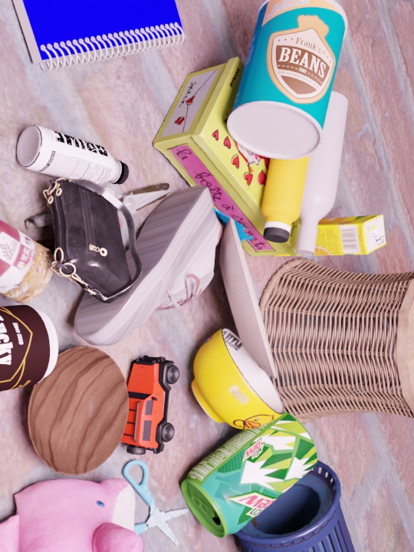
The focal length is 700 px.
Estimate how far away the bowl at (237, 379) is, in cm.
79.5
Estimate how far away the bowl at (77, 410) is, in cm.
66.7
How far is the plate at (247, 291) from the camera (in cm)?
80.3
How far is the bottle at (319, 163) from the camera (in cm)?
83.1
